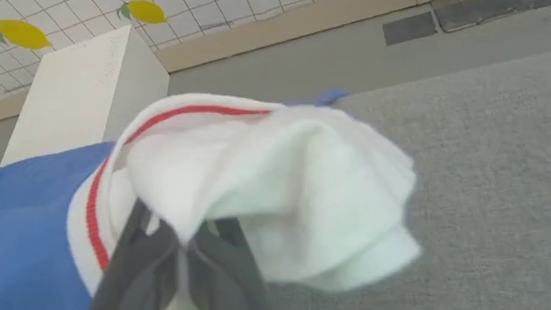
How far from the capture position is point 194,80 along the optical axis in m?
0.874

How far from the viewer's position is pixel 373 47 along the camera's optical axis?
76.6cm

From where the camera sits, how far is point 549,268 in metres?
0.194

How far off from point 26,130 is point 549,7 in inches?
32.15

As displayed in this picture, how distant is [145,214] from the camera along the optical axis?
9.0cm

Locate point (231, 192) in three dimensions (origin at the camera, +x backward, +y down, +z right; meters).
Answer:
(-0.092, 0.007, -0.009)

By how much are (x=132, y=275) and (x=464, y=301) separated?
15.7 centimetres

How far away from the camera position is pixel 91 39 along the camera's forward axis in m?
0.811

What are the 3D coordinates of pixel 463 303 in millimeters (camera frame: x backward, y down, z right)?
(-194, 56, 69)

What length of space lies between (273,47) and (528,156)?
66.0 cm

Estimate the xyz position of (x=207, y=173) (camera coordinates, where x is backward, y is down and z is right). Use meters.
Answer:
(-0.092, 0.004, -0.013)

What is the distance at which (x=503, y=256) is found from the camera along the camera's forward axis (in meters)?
0.201

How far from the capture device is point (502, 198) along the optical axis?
0.705 ft

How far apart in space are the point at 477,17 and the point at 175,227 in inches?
29.38

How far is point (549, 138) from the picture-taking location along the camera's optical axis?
0.227 m

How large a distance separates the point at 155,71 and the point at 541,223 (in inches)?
29.25

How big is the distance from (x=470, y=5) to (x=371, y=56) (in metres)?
0.154

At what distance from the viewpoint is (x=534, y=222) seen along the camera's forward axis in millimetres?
205
